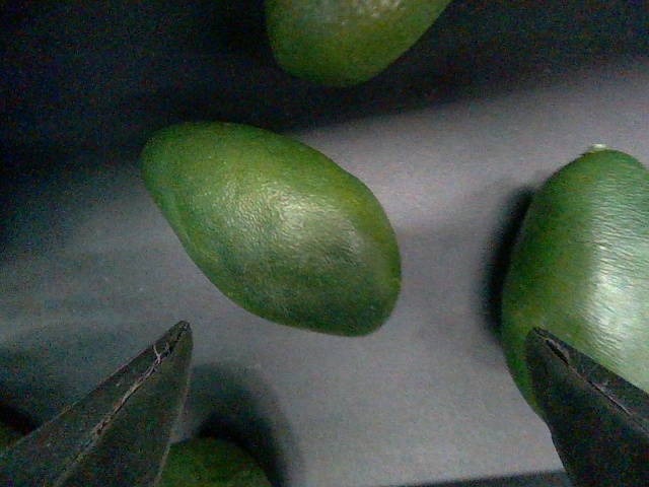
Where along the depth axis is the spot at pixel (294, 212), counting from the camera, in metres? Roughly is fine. 0.11
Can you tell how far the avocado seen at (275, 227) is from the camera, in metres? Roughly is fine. 0.11
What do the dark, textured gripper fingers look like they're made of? Black plastic or rubber, it seems
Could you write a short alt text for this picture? Several smooth green fruits that look like avocados lie on a grey surface, with two black gripper fingertips in the foreground.
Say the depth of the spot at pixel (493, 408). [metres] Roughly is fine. 0.17
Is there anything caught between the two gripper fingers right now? No, nothing is gripped
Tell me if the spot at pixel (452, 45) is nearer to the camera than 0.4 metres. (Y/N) Y.
